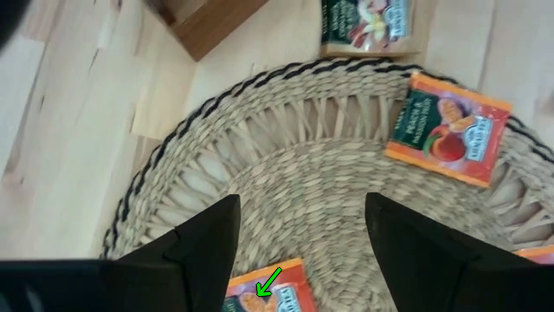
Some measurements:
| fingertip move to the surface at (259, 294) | left by 0.024 m, down by 0.102 m, forward by 0.057 m |
